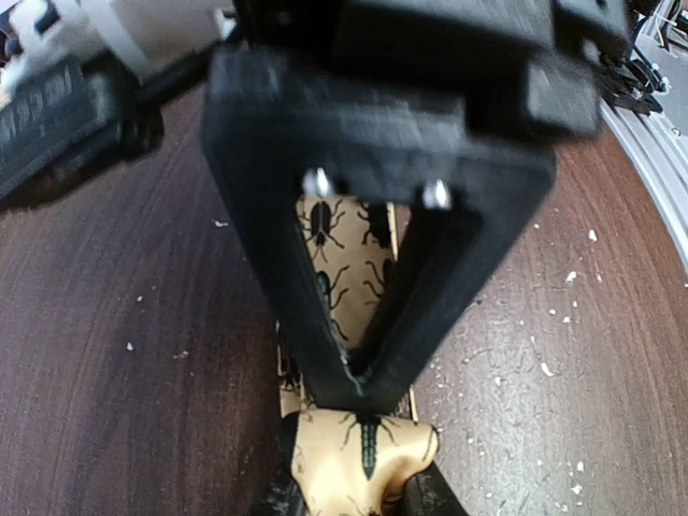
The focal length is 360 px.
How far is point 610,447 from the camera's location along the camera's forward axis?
0.337ft

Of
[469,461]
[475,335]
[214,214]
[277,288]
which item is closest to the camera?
[277,288]

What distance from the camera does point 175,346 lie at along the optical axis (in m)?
0.125

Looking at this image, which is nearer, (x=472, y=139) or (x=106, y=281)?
(x=472, y=139)

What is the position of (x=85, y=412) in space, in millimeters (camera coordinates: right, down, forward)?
(-106, 57, 109)

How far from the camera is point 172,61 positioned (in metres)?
0.071

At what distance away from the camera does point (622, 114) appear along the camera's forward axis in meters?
0.221

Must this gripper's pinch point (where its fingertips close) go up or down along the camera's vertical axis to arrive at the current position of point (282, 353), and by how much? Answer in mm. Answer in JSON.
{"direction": "up", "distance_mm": 24}

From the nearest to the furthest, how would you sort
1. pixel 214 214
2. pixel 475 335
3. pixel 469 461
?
pixel 469 461, pixel 475 335, pixel 214 214

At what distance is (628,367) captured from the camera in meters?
0.119

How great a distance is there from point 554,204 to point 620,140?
11.4 cm

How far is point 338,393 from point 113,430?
9.4 cm

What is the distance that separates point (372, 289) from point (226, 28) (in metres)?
0.096

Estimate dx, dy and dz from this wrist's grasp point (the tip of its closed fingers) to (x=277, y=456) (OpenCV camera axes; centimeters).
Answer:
(-2.6, 0.8, 1.3)

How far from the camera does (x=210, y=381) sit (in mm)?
119

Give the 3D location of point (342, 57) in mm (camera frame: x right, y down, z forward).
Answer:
(-1, -27, 41)

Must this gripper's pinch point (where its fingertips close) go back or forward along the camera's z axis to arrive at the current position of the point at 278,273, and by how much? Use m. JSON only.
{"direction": "back", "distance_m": 0.028}

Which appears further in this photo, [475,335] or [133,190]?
[133,190]

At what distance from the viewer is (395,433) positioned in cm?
7.6

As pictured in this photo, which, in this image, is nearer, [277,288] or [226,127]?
[226,127]

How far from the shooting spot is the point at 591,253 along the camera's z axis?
149 millimetres

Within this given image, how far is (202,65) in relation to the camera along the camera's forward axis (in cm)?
7.0

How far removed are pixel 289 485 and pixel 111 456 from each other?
0.086 meters

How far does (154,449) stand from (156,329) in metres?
0.047

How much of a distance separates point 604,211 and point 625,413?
109mm

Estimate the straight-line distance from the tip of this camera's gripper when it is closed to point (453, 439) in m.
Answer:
0.036

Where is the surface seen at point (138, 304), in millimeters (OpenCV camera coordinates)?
(-91, 15, 134)
